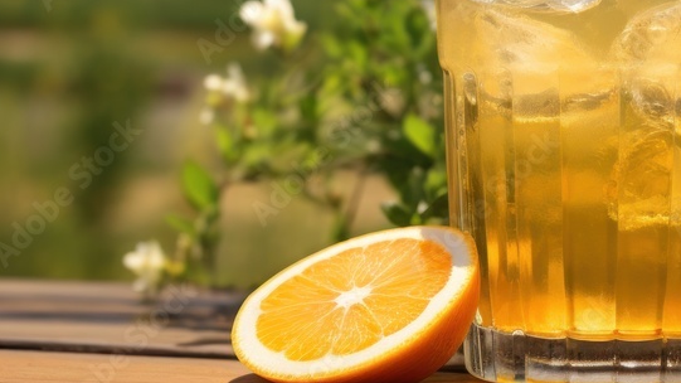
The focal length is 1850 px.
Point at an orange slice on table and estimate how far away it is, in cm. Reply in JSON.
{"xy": [363, 311], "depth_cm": 47.0}
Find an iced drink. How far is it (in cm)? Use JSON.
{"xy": [608, 111], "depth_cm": 47.3}
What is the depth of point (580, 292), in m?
0.473
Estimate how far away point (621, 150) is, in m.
0.472
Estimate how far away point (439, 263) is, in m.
0.473
